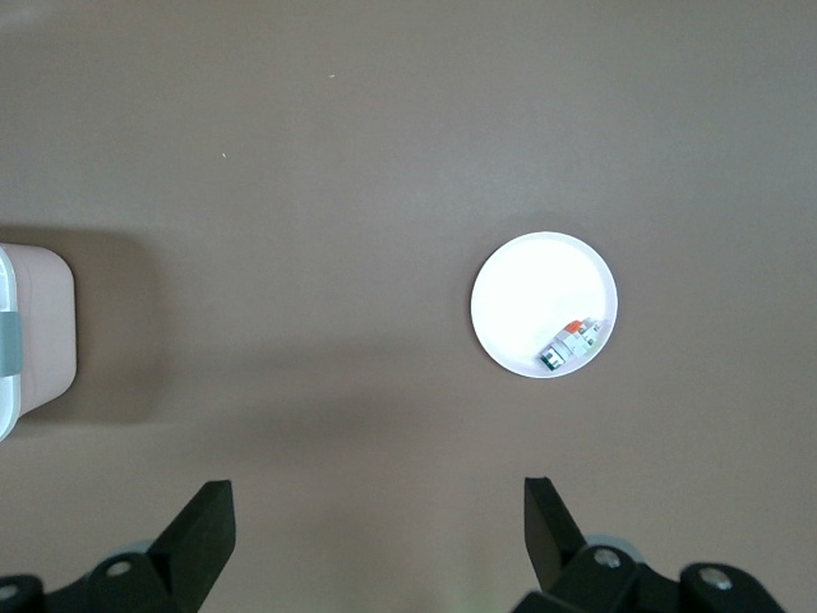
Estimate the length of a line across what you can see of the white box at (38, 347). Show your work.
Actual span ≈ 18.6 cm
Opposite edges: (38, 248), (38, 406)
Span in the image = 406 - 248 = 158 px
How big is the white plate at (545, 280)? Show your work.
Actual span ≈ 18.5 cm
Opposite edges: (471, 305), (617, 305)
Span in the image = 617 - 471 = 146 px
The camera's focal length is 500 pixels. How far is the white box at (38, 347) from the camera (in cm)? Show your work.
Depth = focal length * actual span / span in the image = 500 * 18.6 / 158 = 58.9 cm
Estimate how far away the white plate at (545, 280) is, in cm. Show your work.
Depth = focal length * actual span / span in the image = 500 * 18.5 / 146 = 63.4 cm
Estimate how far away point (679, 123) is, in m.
0.614
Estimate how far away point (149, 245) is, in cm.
63.2
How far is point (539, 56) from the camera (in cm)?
60.7
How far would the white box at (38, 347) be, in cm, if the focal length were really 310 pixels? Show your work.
Depth = focal length * actual span / span in the image = 310 * 18.6 / 158 = 36.5 cm
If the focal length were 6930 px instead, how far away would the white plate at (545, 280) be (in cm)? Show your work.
Depth = focal length * actual span / span in the image = 6930 * 18.5 / 146 = 878.1 cm
